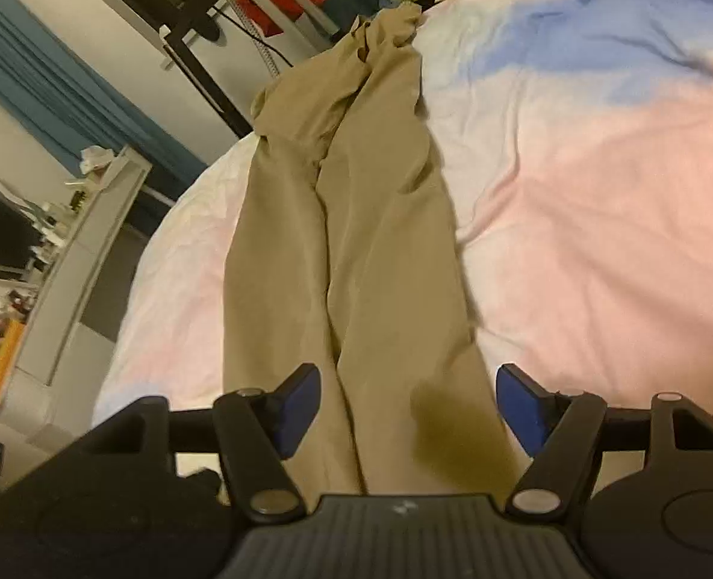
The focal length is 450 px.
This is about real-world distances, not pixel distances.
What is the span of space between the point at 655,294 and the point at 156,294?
0.605 meters

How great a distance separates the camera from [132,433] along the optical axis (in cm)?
7.5

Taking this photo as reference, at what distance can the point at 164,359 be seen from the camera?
0.491 m

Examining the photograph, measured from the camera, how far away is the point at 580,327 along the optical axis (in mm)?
194

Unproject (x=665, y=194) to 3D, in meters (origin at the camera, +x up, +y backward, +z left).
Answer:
(0.049, -0.190, -0.160)

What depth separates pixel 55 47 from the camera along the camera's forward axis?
1.370 metres

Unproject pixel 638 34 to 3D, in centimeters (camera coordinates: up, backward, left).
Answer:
(20.0, -25.7, -21.5)

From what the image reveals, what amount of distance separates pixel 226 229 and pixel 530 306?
0.417 metres

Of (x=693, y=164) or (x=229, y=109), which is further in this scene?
(x=229, y=109)

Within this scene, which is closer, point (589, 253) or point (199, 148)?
point (589, 253)

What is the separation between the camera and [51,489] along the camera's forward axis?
5.0 centimetres

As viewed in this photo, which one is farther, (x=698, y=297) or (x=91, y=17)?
(x=91, y=17)

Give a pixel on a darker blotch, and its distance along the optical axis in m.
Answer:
[454,430], 0.199 m

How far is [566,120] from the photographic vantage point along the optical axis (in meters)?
0.271

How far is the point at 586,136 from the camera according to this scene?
252 mm

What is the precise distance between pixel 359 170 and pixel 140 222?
1942mm

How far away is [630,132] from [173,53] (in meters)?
1.228

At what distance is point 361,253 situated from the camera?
0.996ft
